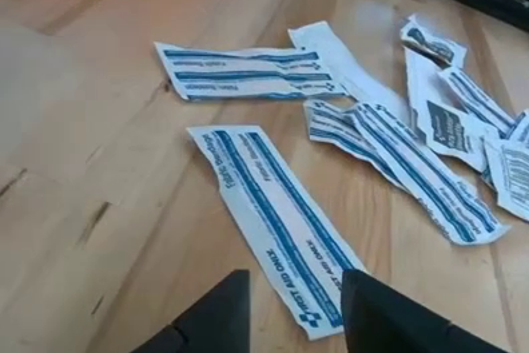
**To end up at the blue-striped white packet at pixel column 251, row 72, should the bandage packet at pixel column 528, row 174 be nudged left or right?**
Left.

**Image-space vertical direction needed to move the blue-striped white packet at pixel column 251, row 72 onto the bandage packet at pixel column 528, row 174: up or down?**
Down.

